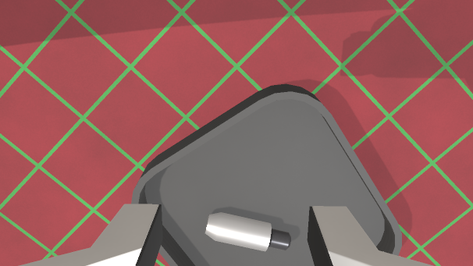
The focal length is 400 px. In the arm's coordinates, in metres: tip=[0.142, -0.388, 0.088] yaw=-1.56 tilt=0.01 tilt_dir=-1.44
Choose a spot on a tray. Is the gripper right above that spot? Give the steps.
Tray: pixel (263, 187)
Spot straight below the gripper: (234, 99)
Offset right in the image ≈ 0.018 m
Offset up in the image ≈ -0.055 m
Image right, in the arm's axes = (cos(yaw), sin(yaw)) = (cos(-1.56), sin(-1.56)) = (0.011, -1.000)
Image up, in the arm's axes = (-sin(yaw), cos(yaw)) = (1.000, 0.011)
Move = offset right × image right + offset up × image up = 0.018 × (0.011, -1.000) + (-0.055) × (1.000, 0.011) = (-0.055, -0.019) m
New position = tip + move = (0.142, -0.388) + (-0.055, -0.019) = (0.087, -0.407) m
Distance to move = √((-0.055)² + (-0.019)²) = 0.058 m
Lined up (within 0.02 m)? 0.058 ≥ 0.02, so no
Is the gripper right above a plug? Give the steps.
Plug: pixel (246, 232)
Spot straight below the gripper: (234, 99)
Offset right in the image ≈ 0.008 m
Offset up in the image ≈ -0.077 m
Image right, in the arm's axes = (cos(yaw), sin(yaw)) = (cos(-1.56), sin(-1.56)) = (0.011, -1.000)
Image up, in the arm's axes = (-sin(yaw), cos(yaw)) = (1.000, 0.011)
Move = offset right × image right + offset up × image up = 0.008 × (0.011, -1.000) + (-0.077) × (1.000, 0.011) = (-0.077, -0.009) m
New position = tip + move = (0.142, -0.388) + (-0.077, -0.009) = (0.065, -0.397) m
Distance to move = √((-0.077)² + (-0.009)²) = 0.078 m
Lined up (within 0.02 m)? 0.078 ≥ 0.02, so no
